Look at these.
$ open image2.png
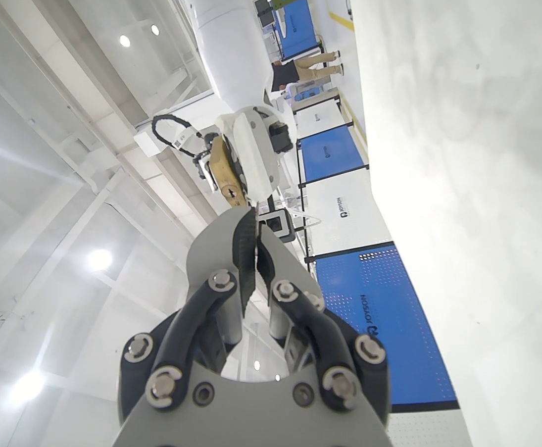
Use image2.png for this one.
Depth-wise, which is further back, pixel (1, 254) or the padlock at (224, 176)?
Pixel (1, 254).
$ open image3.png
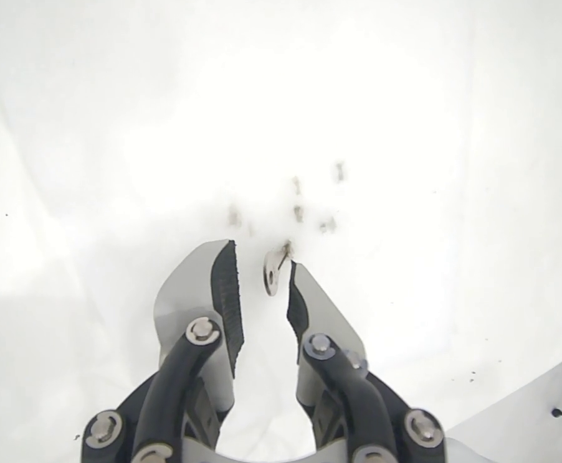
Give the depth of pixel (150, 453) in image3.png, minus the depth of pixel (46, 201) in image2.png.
-2.42 metres.
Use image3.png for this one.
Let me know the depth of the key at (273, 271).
0.15 metres.
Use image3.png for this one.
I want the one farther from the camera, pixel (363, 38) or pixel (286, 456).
Pixel (286, 456).
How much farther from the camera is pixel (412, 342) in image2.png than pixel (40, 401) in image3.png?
1.72 metres.
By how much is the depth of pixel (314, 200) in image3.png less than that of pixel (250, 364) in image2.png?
4.38 metres.
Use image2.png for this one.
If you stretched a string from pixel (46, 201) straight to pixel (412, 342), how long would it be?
3.92 metres.
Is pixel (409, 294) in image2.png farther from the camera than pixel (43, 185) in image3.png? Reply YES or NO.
YES.
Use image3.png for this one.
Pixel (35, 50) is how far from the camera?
0.10 metres.
